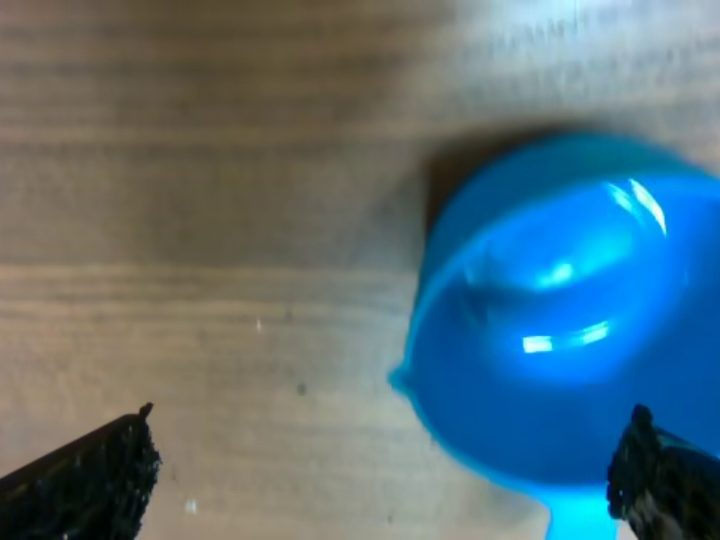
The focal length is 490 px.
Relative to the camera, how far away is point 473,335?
0.484 feet

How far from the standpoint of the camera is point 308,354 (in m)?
0.173

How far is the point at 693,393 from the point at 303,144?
12.0 centimetres

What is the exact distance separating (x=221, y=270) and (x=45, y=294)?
67 mm

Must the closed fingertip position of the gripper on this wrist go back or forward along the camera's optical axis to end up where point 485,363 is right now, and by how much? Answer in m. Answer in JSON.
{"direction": "forward", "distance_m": 0.050}

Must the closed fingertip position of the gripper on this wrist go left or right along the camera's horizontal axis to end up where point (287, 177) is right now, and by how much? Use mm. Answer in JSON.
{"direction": "left", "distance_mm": 26}

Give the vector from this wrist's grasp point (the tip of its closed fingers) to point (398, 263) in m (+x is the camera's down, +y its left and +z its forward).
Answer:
(-0.036, -0.006, 0.054)

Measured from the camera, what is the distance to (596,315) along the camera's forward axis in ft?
0.459

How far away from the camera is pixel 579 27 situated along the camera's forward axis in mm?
109

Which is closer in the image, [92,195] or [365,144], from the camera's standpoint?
[365,144]

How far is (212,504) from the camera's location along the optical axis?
231mm

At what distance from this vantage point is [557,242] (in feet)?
0.429

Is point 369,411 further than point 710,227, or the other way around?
point 369,411

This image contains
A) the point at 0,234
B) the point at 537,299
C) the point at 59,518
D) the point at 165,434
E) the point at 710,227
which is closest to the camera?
the point at 59,518

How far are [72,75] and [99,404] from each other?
130mm

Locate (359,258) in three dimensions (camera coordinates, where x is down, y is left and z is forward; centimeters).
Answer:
(-0.3, 0.0, 15.0)

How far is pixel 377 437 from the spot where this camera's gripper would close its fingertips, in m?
0.101

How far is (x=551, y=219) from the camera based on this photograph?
12.7cm

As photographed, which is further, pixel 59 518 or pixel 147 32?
pixel 147 32

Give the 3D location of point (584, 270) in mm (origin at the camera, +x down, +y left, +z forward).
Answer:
(0, -64, 135)

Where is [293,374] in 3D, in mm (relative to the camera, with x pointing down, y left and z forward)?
(38, 24, 179)

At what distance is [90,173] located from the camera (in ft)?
0.484

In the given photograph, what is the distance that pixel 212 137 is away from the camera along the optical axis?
5.36 inches

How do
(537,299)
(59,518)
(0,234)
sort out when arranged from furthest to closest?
(0,234), (537,299), (59,518)

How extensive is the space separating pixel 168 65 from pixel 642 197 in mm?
127

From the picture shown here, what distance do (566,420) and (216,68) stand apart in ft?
0.440

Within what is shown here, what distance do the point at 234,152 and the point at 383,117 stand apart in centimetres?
4.3
